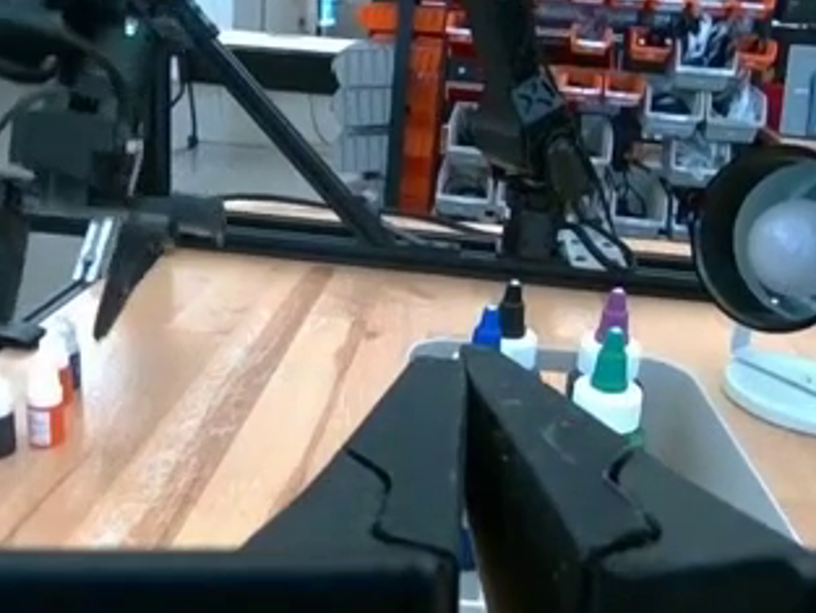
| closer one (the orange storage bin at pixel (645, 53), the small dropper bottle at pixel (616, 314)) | the small dropper bottle |
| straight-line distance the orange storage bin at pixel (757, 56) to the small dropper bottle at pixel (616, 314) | 2077 millimeters |
